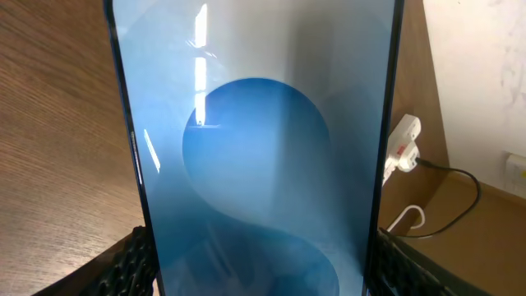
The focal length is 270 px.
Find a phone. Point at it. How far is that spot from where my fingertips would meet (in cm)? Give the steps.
Where the fingertips would meet: pixel (260, 242), depth ≈ 9.5 cm
Phone: pixel (256, 77), depth ≈ 7.3 cm
Ahead = object depth - fingertip depth = 7.3 - 9.5 = -2.2 cm
Right of the fingertips ≈ -0.1 cm
Down from the fingertips ≈ -5.3 cm
Straight-line distance = √(ahead² + right² + down²) = √((-2.2)² + (-0.1)² + (-5.3)²) = 5.7 cm
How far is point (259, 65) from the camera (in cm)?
7.2
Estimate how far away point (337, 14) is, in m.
0.07
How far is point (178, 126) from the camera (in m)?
0.08
